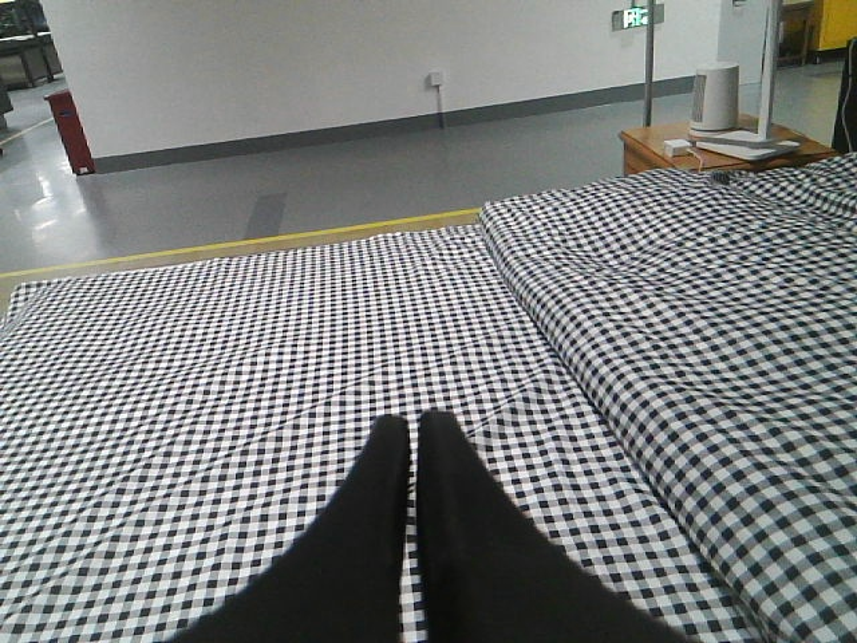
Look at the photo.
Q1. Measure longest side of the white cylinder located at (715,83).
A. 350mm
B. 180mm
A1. B.

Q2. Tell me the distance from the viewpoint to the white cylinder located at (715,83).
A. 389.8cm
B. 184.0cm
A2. B.

